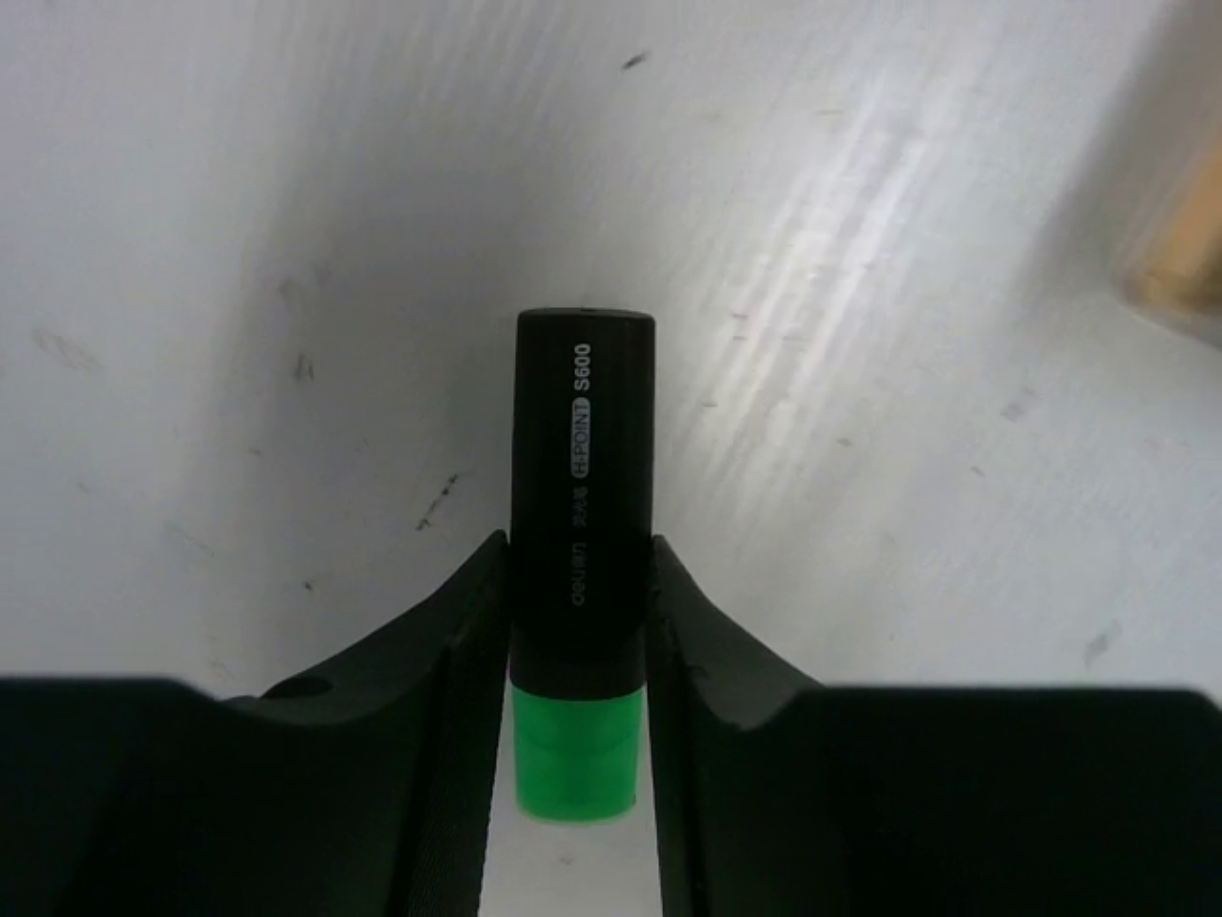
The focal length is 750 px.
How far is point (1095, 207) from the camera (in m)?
0.143
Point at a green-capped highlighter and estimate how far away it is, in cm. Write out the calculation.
Location: (583, 377)
Edge pixels: (573, 820), (586, 310)
Apparent span = √((586 - 573)² + (820 - 310)²) = 510 px
Physical span ≈ 9.7 cm
Depth = focal length · physical span / apparent span = 750 · 9.7 / 510 = 14.3 cm
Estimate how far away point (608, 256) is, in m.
0.149
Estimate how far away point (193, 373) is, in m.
0.159
